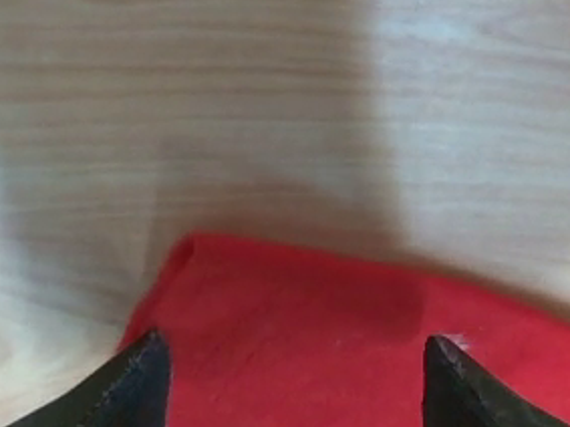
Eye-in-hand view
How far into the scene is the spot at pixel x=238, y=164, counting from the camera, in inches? about 5.1 inches
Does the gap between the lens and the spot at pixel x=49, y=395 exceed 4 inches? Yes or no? yes
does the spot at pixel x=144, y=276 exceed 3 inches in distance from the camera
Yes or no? yes
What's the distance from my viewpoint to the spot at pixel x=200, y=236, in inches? about 5.4 inches
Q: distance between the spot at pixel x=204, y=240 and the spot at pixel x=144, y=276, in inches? about 0.5 inches
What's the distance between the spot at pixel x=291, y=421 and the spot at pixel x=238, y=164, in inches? about 2.6 inches
